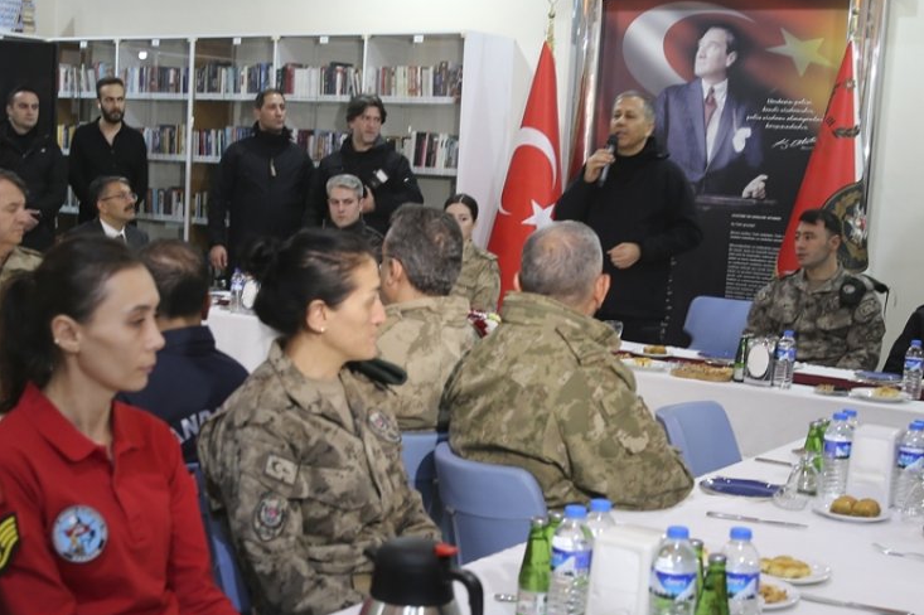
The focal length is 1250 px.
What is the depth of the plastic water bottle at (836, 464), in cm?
312.3
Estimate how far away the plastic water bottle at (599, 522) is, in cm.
217.6
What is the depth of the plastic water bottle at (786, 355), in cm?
491.0
